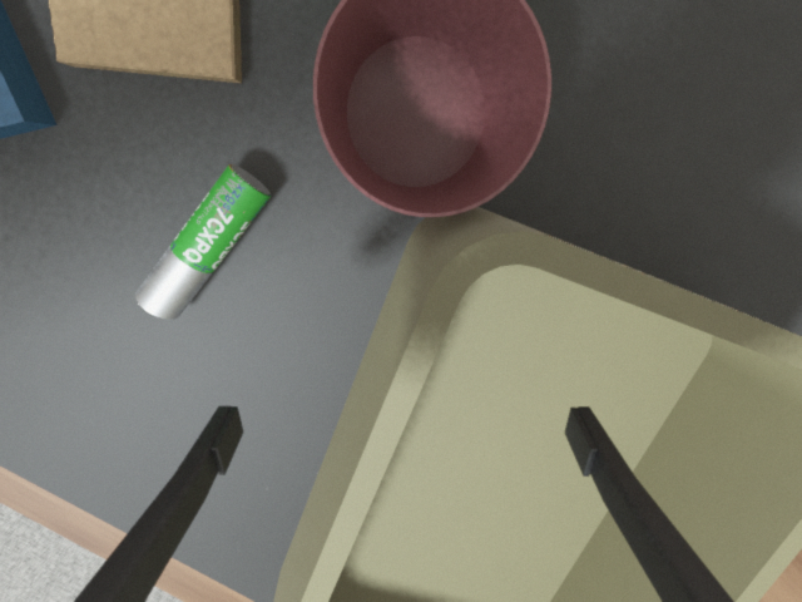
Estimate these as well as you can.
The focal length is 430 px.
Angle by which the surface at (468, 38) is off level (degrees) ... 82 degrees
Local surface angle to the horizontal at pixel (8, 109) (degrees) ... 0 degrees
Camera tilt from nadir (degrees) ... 18 degrees
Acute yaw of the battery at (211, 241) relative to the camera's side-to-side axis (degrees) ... 49 degrees
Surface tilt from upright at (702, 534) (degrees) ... 0 degrees
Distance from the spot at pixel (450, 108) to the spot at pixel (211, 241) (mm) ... 103 mm
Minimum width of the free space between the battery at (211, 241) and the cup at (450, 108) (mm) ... 35 mm
